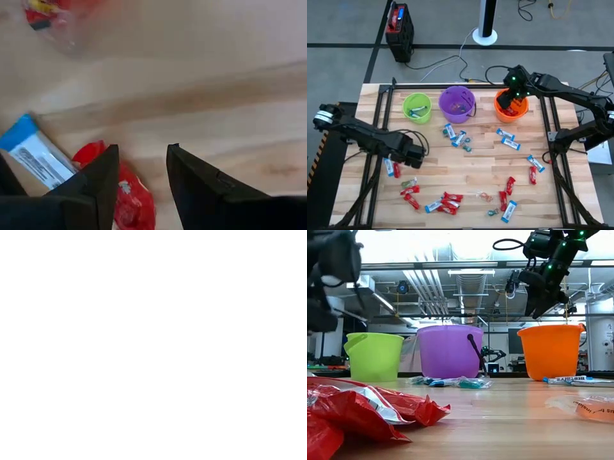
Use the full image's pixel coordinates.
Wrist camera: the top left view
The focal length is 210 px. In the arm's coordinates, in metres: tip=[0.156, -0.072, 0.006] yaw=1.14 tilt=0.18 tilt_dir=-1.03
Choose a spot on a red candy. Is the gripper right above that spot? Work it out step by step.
Red candy: pixel (134, 194)
Spot straight below the gripper: (144, 129)
Error right in the image ≈ -0.005 m
Error up in the image ≈ -0.037 m
Image right, in the arm's axes = (cos(yaw), sin(yaw)) = (cos(1.14), sin(1.14)) = (0.418, 0.909)
Image up, in the arm's axes = (-sin(yaw), cos(yaw)) = (-0.909, 0.418)
Move = error right × image right + error up × image up = -0.005 × (0.418, 0.909) + (-0.037) × (-0.909, 0.418) = (0.032, -0.020) m
New position = tip + move = (0.156, -0.072) + (0.032, -0.020) = (0.188, -0.092) m
Length of the move = √(0.032² + (-0.020)²) = 0.038 m
Lined up (within 0.02 m)? 0.038 ≥ 0.02, so no
